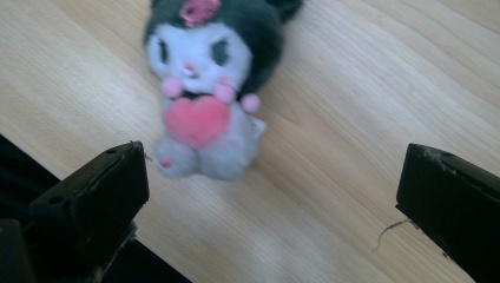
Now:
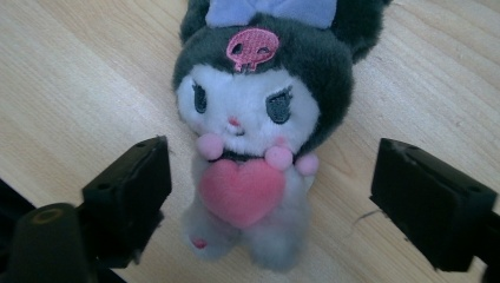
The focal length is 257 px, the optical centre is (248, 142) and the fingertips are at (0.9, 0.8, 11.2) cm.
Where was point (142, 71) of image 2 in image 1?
[122, 41]
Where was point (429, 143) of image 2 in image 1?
[360, 94]
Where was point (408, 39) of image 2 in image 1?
[338, 8]
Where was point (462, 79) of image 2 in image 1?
[383, 40]
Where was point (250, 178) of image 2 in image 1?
[202, 109]
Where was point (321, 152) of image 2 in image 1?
[267, 99]
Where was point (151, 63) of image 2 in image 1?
[129, 34]
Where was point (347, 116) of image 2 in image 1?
[282, 65]
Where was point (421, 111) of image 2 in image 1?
[352, 68]
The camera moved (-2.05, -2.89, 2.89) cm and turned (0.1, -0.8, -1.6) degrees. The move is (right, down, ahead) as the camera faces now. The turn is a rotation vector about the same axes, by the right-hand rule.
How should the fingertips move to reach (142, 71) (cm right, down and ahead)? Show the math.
Match in image 1: (122, 41)
Lens distortion: small
With the camera's turn undone = (122, 41) rotated by (-0.1, 0.8, 1.6) degrees = (129, 39)
Parallax in y = 39 - 71 = -32 px
Pixels from centre = 39 - 142 = -103 px
Depth = (focal length * move down - pixels from centre * move ahead) / parallax = (257 * (-2.89) - (-103) * 2.89) / (-32) = (-742.73 - (-297.67)) / (-32) = -445.06 / (-32) = 13.9 cm
Right of the camera = (x - centre x) * depth / focal length = (142 - 248) * 13.9 / 257 = -5.7 cm
Down from the camera = (y - centre y) * depth / focal length = (71 - 142) * 13.9 / 257 = -3.8 cm
Offset = (right, down, depth) - fingertips = (-5.7, -3.8, 13.9) - (0.9, 0.8, 11.2) = (-6.6, -4.6, 2.7) cm
Between the fingers? no
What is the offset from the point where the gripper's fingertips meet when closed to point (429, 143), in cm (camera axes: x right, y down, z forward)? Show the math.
Match in image 1: (360, 94)
Lens distortion: small
With the camera's turn undone = (360, 94) rotated by (-0.1, 0.8, 1.6) degrees = (366, 97)
Parallax in x = 366 - 429 = -63 px
Pixels from centre = 366 - 248 = 118 px
Depth = (focal length * move right - pixels from centre * move ahead) / parallax = (257 * (-2.05) - 118 * 2.89) / (-63) = (-526.85 - 341.02) / (-63) = -867.87 / (-63) = 13.8 cm
Right of the camera = (x - centre x) * depth / focal length = (429 - 248) * 13.8 / 257 = 9.7 cm
Down from the camera = (y - centre y) * depth / focal length = (143 - 142) * 13.8 / 257 = 0.1 cm
Offset = (right, down, depth) - fingertips = (9.7, 0.1, 13.8) - (0.9, 0.8, 11.2) = (8.8, -0.7, 2.6) cm
Between the fingers? no
